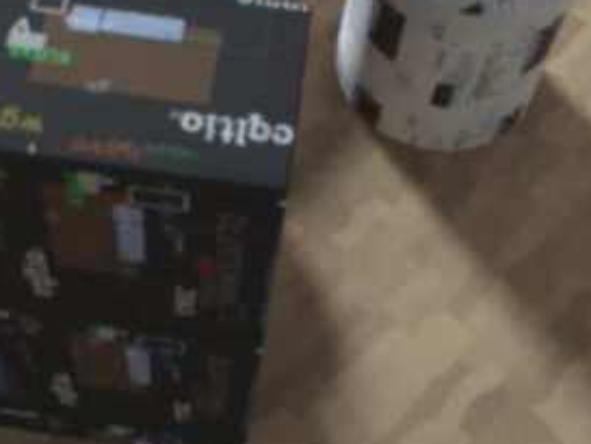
Of the surface at <98, 338> and the surface at <338, 128>, the one with the larger depth is the surface at <338, 128>.
In this photo, of the surface at <234, 152> and the surface at <453, 48>, the one closer to the camera is the surface at <234, 152>.
Looking through the camera, the surface at <405, 5> is about 0.431 m away.
Of the pair the surface at <120, 79> and the surface at <425, 37>, the one farther out is the surface at <425, 37>.
